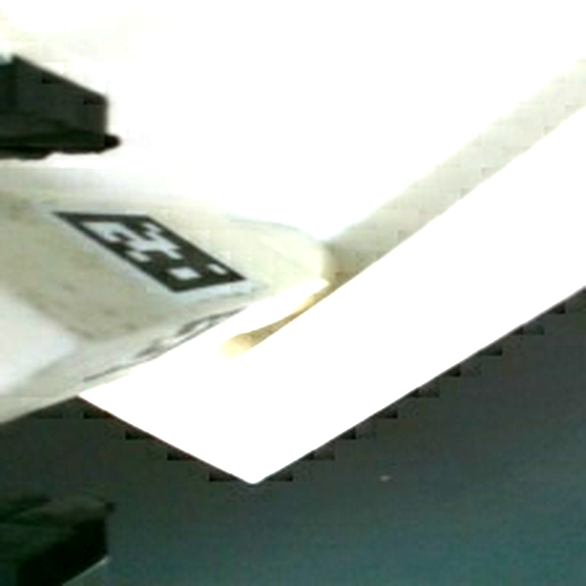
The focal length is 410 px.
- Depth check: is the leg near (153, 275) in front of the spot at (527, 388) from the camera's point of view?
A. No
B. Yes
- B
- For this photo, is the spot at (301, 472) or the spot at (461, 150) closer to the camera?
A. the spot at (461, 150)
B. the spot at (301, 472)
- A
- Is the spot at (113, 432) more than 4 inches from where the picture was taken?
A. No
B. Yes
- B
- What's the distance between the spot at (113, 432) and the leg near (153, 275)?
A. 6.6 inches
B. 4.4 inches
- B
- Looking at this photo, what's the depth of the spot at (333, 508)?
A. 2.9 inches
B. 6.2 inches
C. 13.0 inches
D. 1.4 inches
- B
